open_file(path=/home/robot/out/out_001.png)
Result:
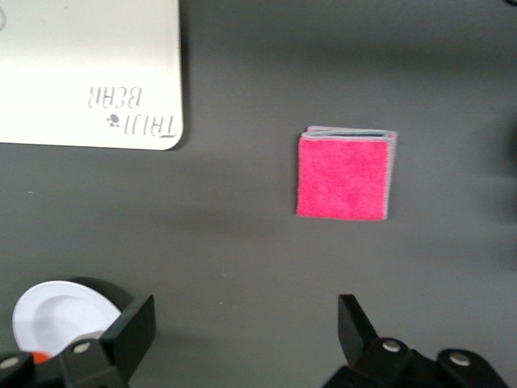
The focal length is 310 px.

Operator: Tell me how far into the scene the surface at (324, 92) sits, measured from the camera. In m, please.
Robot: 0.404 meters
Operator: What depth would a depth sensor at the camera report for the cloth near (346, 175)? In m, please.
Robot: 0.414 meters
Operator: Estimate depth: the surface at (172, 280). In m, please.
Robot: 0.508 meters
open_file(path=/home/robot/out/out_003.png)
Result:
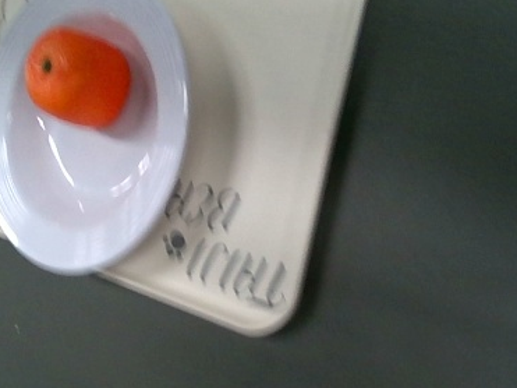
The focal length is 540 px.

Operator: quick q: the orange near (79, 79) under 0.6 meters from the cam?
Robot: Yes
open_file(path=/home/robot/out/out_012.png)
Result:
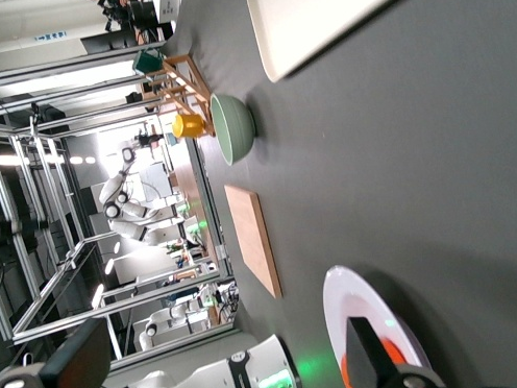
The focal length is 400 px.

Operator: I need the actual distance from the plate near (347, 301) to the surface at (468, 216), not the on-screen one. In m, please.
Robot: 0.215 meters
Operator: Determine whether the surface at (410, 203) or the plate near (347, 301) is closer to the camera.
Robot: The surface at (410, 203)
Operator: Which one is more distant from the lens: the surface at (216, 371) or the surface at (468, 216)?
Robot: The surface at (216, 371)
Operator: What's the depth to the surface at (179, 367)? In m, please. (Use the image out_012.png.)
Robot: 1.451 meters
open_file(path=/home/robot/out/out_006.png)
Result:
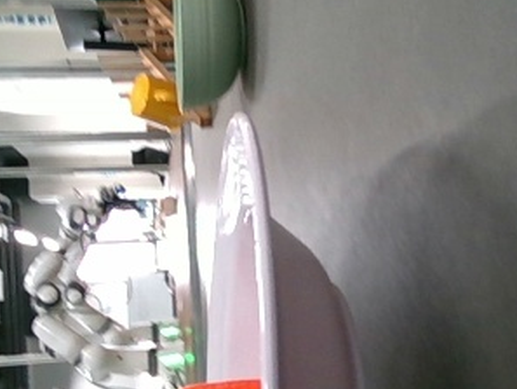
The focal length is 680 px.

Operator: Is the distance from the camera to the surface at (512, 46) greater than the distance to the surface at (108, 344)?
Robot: No
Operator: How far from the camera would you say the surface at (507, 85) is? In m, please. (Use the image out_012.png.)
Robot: 0.217 meters
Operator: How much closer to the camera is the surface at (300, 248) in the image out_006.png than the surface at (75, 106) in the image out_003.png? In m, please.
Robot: 0.207 meters
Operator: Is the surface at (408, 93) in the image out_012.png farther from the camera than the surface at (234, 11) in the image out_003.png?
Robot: No
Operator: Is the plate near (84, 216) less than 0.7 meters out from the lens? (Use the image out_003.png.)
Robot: Yes
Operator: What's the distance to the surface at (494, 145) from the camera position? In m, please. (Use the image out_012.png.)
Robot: 0.237 meters
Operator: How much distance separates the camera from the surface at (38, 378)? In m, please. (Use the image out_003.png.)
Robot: 0.458 meters
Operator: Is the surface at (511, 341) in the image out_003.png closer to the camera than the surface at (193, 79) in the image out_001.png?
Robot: Yes
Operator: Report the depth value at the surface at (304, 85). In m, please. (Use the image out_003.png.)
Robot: 0.348 meters
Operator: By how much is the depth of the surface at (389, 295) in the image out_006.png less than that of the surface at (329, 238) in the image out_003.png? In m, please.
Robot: 0.096 meters
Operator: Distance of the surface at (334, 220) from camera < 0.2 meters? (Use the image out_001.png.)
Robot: No
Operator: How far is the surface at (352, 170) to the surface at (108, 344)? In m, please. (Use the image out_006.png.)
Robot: 2.486 meters
